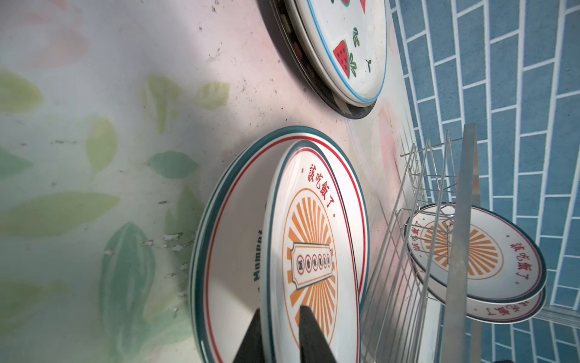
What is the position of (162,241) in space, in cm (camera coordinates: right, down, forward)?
(-6.8, 2.3, 11.7)

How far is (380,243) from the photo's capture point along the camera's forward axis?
342mm

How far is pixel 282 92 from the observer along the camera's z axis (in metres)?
0.184

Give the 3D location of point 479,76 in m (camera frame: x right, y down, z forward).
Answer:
(0.393, -0.228, 0.405)

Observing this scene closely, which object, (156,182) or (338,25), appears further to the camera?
(338,25)

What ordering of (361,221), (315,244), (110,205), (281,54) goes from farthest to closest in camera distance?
(361,221) → (281,54) → (315,244) → (110,205)

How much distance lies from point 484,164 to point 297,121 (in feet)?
1.823

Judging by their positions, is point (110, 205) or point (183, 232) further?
point (183, 232)

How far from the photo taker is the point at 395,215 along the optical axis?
0.388m

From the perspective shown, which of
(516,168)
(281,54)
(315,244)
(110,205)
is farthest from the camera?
(516,168)

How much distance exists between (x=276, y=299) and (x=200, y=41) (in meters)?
0.153

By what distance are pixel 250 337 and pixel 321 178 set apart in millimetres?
125

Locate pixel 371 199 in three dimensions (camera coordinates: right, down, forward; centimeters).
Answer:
(14.0, 0.2, 31.7)

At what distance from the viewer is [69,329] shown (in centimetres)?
9.0

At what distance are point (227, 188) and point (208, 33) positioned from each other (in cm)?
10.3

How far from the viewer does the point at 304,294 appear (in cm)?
12.9

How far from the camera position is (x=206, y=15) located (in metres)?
0.136

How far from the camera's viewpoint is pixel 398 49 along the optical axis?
1.391 ft

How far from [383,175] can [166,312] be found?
0.351 metres

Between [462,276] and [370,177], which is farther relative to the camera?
[370,177]

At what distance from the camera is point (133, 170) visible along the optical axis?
107 millimetres

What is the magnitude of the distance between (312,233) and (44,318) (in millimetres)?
144

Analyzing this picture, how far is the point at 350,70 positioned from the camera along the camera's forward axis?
0.215 metres
